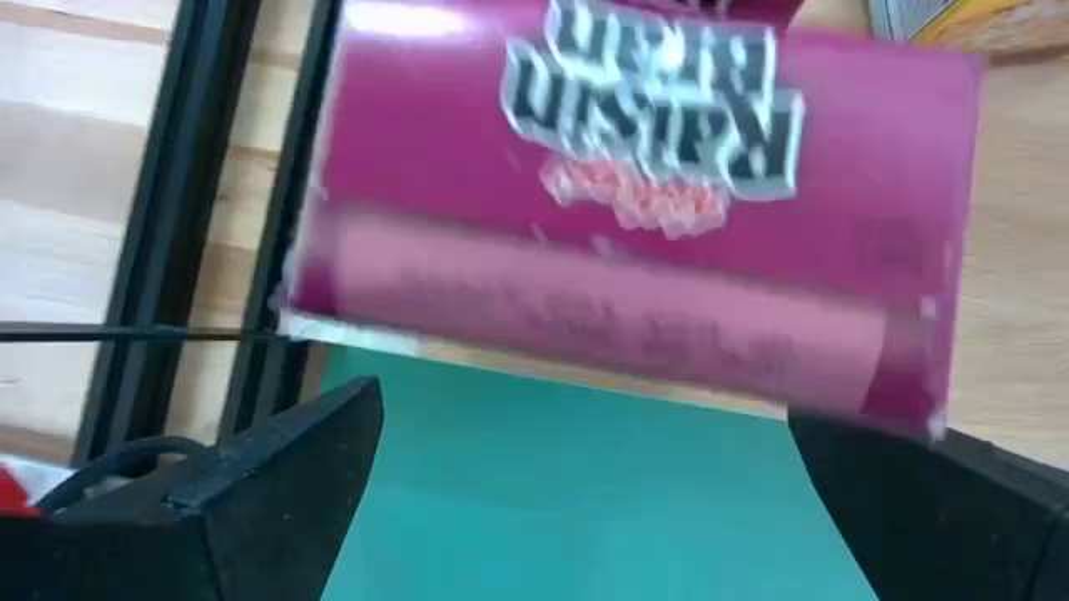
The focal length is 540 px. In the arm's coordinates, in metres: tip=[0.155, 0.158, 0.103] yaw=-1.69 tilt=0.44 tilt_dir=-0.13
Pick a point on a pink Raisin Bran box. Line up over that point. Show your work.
Pink Raisin Bran box: pixel (640, 191)
Spot straight below the gripper: (569, 382)
Gap right in the picture ≈ 0.000 m
Gap up in the picture ≈ 0.025 m
Picture right, in the arm's axes = (cos(yaw), sin(yaw)) = (cos(-1.69), sin(-1.69)) = (-0.119, -0.993)
Picture up, in the arm's axes = (-sin(yaw), cos(yaw)) = (0.993, -0.119)
Move = gap right × picture right + gap up × picture up = 0.000 × (-0.119, -0.993) + 0.025 × (0.993, -0.119) = (0.025, -0.003) m
Goal = tip + move = (0.155, 0.158) + (0.025, -0.003) = (0.180, 0.155) m
Distance to move = √(0.025² + (-0.003)²) = 0.025 m
Already lined up (within 0.02 m)? 0.025 ≥ 0.02, so no
